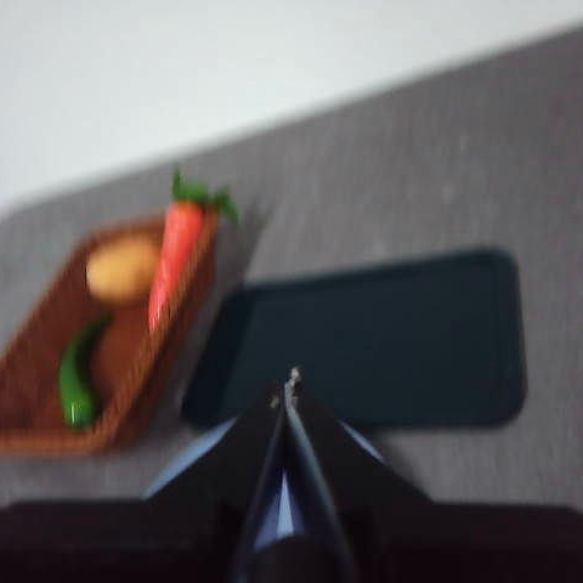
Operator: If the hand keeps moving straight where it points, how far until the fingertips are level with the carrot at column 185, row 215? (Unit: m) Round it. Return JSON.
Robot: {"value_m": 0.43}
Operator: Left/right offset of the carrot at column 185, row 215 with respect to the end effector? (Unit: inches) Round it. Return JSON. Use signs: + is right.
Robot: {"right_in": -4}
